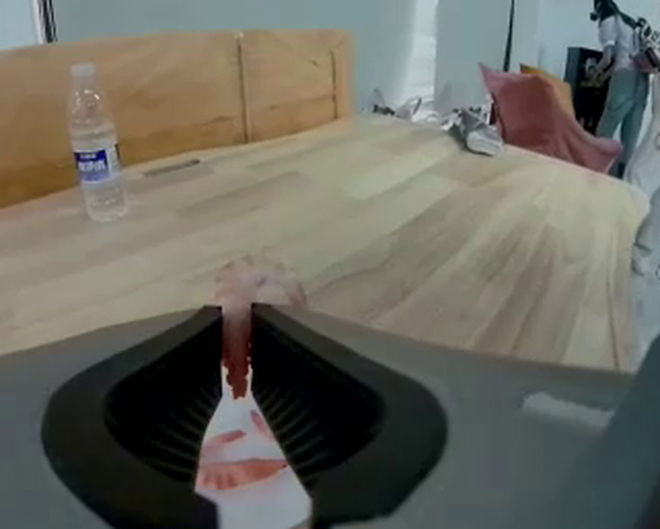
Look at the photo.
The depth of pixel column 157, row 231 is 381 mm.
The picture puts pixel column 319, row 210 at a depth of 460 mm.
From the camera's viewpoint, the farther of pixel column 48, row 103 and pixel column 155, row 108 is pixel column 155, row 108.
A straight line from pixel column 515, row 48 to pixel column 319, row 210 would be 3536 mm long.
Seen from the camera, pixel column 175, row 190 lies at a depth of 475 mm.
